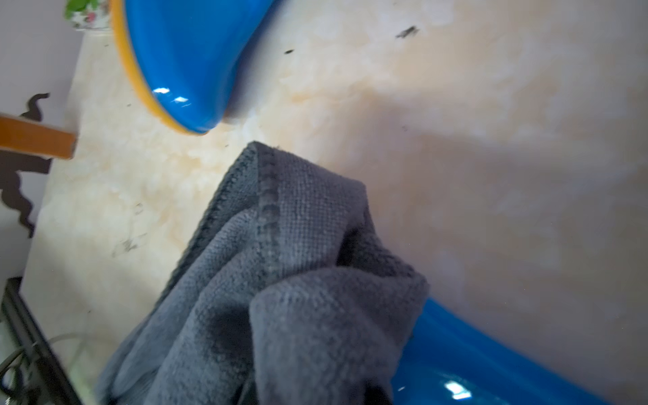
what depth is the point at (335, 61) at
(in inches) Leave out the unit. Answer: 6.4
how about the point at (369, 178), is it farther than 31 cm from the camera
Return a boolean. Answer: false
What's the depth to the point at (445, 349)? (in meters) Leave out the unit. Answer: 0.115
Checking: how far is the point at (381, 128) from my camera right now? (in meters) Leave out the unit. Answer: 0.143
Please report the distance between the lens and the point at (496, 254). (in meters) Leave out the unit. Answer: 0.111
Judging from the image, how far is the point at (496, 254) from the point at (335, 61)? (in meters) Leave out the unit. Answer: 0.148
